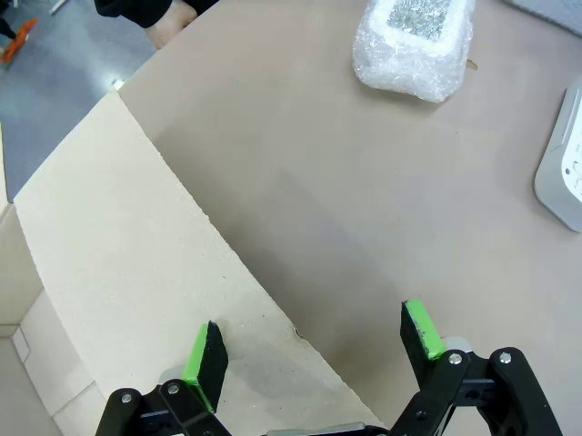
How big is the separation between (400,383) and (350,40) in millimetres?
293

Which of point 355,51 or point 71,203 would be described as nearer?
point 71,203

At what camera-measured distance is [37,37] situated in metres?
1.616

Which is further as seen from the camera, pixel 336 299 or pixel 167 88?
pixel 167 88

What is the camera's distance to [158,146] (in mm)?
288

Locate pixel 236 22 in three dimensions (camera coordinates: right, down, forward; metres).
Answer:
(-0.054, -0.203, 0.289)

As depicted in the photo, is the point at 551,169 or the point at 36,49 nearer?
the point at 551,169

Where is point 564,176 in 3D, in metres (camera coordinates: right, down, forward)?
(0.192, -0.031, 0.171)

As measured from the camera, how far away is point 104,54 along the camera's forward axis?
141.6 centimetres

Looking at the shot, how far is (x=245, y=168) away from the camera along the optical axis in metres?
0.267

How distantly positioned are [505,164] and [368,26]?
15.2 cm

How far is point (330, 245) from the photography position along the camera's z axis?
0.807 ft

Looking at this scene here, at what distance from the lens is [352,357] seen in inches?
9.16

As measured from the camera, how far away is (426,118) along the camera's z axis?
24.1 centimetres

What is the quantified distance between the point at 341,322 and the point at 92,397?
278 mm

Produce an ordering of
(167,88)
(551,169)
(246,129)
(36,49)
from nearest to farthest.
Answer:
(551,169) → (246,129) → (167,88) → (36,49)

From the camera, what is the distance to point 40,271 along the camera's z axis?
0.174m

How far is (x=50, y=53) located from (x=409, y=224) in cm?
239.2

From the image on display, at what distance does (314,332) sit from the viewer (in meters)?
0.241

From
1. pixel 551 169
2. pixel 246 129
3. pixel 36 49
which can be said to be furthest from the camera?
pixel 36 49

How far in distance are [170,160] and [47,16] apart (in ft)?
8.745

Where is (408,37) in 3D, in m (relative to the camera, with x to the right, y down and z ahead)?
(0.085, -0.132, 0.199)

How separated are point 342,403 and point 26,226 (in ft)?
0.755
